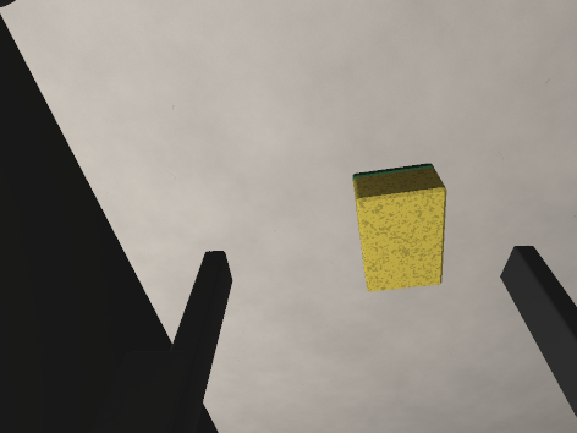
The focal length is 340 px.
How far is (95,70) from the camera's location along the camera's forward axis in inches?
8.87

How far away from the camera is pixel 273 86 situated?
0.220 metres

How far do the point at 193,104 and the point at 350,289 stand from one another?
20.9 cm

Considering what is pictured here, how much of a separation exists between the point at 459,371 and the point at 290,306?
0.730 feet

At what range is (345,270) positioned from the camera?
1.015 feet

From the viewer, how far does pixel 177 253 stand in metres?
0.313

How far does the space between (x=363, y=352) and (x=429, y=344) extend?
7.2cm

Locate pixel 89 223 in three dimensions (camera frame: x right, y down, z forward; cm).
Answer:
(-37.0, 1.2, 68.2)

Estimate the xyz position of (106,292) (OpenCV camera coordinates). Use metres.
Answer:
(-0.357, 0.152, 0.721)

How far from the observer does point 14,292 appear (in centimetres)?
52.7

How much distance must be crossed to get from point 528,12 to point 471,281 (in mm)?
218

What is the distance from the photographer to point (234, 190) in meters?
0.269

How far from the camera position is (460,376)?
39.5 cm

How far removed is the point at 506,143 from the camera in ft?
0.742

